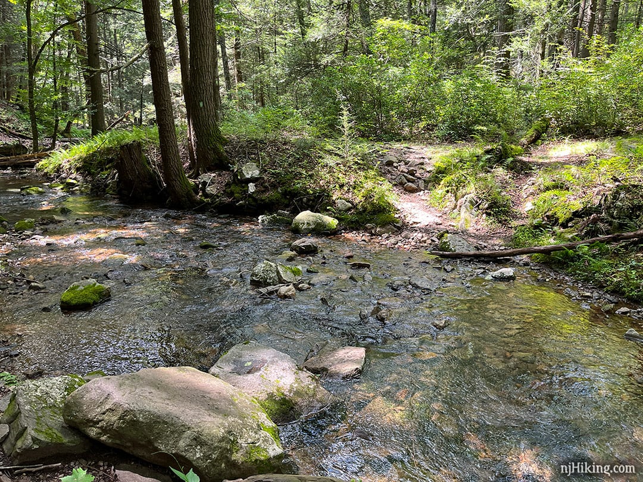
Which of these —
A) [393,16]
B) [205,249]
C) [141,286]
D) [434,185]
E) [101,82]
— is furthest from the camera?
[393,16]

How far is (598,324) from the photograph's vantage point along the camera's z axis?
4.37m

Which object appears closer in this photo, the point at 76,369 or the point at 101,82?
the point at 76,369

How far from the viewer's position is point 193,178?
10.3 m

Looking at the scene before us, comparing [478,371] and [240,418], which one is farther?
[478,371]

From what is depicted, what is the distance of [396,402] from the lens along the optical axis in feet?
10.4

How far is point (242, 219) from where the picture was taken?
30.1ft

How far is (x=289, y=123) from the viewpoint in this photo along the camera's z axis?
11562 millimetres

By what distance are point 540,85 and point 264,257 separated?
33.8 feet

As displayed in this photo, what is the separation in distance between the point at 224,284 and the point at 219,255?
53.4 inches

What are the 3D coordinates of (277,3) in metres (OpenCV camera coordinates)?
(-2.61, -14.17, 21.94)

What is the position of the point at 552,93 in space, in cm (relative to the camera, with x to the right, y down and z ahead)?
(645, -414, 1029)

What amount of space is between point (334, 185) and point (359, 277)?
12.0ft

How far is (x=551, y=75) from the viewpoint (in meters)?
11.5

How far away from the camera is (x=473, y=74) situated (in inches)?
483

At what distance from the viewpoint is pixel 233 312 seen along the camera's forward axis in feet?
15.8

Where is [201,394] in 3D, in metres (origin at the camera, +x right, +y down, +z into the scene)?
(-0.80, 1.02, 2.44)

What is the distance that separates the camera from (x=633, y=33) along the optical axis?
1430cm

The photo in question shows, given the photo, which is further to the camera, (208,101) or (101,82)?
(101,82)

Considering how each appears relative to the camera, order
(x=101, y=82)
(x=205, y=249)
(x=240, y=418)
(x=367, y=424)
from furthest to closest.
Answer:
(x=101, y=82), (x=205, y=249), (x=367, y=424), (x=240, y=418)

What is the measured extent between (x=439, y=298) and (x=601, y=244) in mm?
2837

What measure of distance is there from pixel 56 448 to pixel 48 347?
2.11 m

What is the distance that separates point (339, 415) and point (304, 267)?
3478 mm
